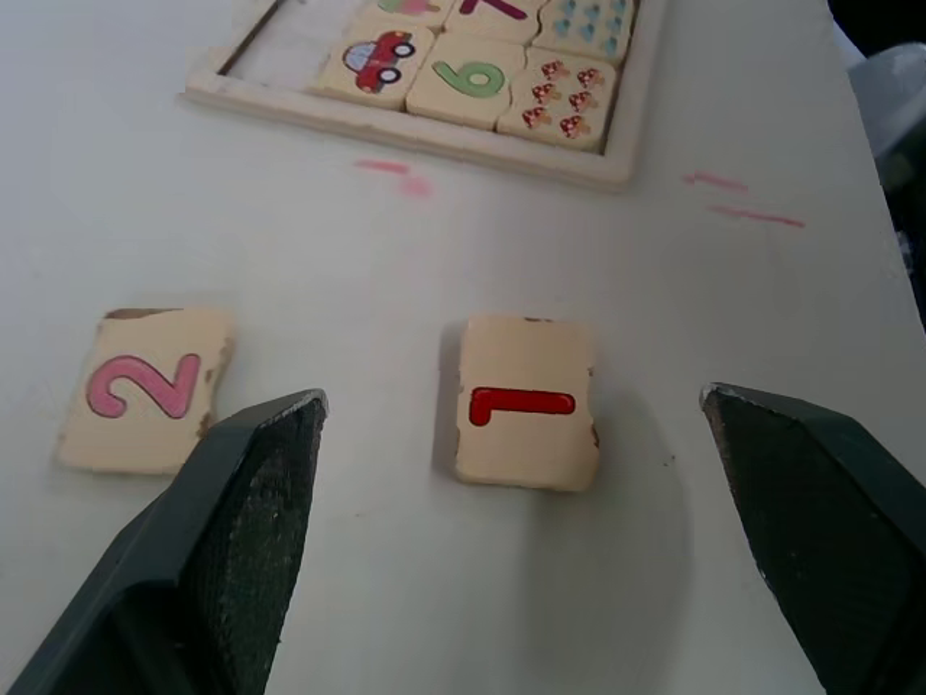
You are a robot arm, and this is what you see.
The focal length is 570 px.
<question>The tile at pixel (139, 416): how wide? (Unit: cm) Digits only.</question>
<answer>2.8</answer>
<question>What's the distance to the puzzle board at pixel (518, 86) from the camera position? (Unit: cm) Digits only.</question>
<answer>16.4</answer>
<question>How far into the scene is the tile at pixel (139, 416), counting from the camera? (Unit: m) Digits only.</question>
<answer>0.111</answer>
